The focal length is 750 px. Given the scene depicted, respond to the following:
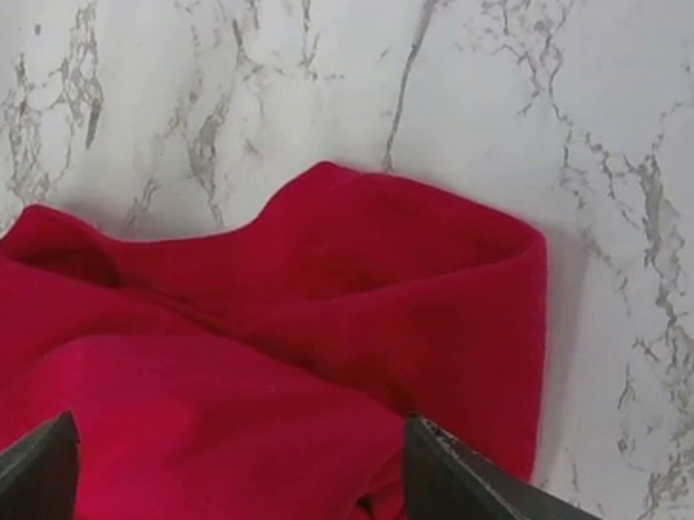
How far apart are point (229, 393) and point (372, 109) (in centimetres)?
10.2

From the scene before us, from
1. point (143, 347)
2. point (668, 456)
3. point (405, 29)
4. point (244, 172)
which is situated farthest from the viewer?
point (244, 172)

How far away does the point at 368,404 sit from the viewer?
195 millimetres

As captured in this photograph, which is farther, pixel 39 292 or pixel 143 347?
pixel 39 292

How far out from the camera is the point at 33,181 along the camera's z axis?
317 mm

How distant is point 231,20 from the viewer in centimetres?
27.3

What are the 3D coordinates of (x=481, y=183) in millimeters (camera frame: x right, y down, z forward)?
(38, -21, 222)

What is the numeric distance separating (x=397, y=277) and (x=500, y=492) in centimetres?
11.7

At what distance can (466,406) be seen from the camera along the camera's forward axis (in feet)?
0.650

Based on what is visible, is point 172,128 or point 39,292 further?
point 172,128

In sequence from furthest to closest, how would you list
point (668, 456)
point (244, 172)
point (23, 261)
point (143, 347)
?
1. point (23, 261)
2. point (244, 172)
3. point (143, 347)
4. point (668, 456)

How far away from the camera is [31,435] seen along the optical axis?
4.96 inches

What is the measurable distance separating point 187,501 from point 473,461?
0.094m

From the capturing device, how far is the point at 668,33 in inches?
8.05

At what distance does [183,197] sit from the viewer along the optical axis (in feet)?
0.900

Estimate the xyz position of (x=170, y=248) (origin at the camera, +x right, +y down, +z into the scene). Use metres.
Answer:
(-0.062, -0.004, 0.259)

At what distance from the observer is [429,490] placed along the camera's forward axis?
0.127 metres

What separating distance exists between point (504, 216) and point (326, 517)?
9.4 centimetres

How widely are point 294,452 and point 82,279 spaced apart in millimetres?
127

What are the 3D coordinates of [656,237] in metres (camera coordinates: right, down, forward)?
(0.077, -0.005, 0.199)

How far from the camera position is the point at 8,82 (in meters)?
0.332
